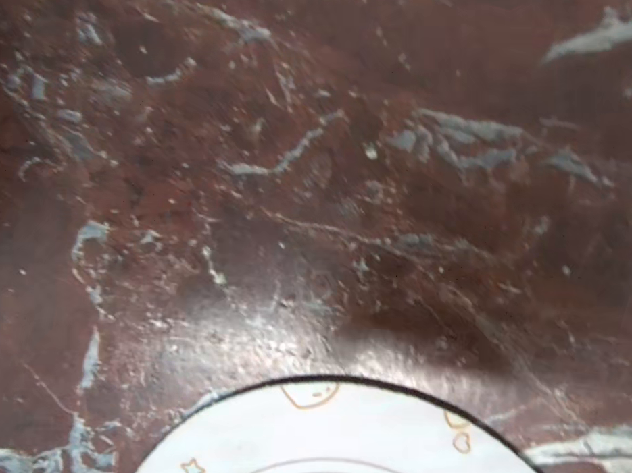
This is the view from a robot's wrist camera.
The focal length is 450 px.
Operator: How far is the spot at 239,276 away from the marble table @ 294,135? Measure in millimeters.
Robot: 44 mm
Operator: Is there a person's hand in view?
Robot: No, there is no hand in view.
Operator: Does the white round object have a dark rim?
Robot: Yes, it does.
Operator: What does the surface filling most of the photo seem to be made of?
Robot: It seems to be made of reddish-brown marble with grey veins.
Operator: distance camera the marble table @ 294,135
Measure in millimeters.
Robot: 133 mm
